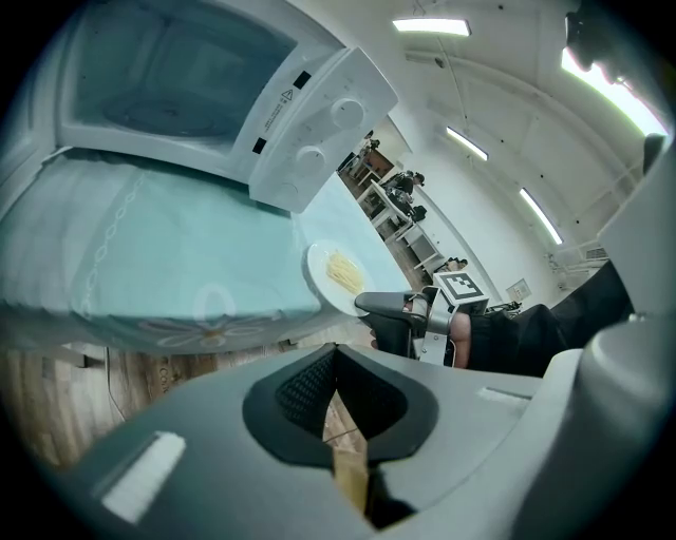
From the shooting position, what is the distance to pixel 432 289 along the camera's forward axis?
0.689 feet

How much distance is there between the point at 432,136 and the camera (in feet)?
11.909

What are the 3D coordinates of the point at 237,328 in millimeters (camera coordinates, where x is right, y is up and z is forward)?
(-116, -70, 159)

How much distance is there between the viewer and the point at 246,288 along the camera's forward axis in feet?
0.512

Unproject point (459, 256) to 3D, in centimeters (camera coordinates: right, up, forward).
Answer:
(330.2, 29.9, 371.3)

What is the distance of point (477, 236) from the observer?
132.05 inches

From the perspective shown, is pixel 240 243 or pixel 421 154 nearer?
pixel 240 243

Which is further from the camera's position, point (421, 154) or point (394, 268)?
point (421, 154)

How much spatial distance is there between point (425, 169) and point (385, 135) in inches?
62.71

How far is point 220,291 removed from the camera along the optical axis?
134mm

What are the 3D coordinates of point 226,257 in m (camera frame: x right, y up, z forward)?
(-0.125, 0.011, 0.157)

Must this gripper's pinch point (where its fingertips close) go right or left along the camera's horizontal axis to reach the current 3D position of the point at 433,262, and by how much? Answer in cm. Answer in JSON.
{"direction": "right", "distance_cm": 261.3}

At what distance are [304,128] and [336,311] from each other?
24.8 cm

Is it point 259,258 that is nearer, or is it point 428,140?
point 259,258

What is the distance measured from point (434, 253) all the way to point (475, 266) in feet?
3.888

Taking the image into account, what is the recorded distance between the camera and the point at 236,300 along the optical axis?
14.2cm

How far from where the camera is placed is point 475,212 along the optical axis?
3326 mm

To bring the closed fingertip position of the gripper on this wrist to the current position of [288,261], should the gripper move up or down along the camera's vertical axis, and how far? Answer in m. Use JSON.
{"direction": "up", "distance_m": 0.063}

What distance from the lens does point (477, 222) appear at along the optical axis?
3322mm

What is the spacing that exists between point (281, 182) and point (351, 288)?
0.198m

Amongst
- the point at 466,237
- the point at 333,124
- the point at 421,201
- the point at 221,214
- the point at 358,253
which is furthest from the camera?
the point at 421,201

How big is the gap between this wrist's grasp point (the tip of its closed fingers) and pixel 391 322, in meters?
0.124

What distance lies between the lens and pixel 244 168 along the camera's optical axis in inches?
7.49

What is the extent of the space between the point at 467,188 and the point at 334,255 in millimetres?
5168

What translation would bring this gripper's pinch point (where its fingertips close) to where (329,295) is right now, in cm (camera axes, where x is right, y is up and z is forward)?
(-2.1, 1.4, 11.1)

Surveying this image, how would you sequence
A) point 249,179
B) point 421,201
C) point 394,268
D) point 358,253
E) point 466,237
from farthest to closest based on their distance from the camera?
point 421,201
point 466,237
point 394,268
point 358,253
point 249,179

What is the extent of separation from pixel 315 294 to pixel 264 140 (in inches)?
8.82
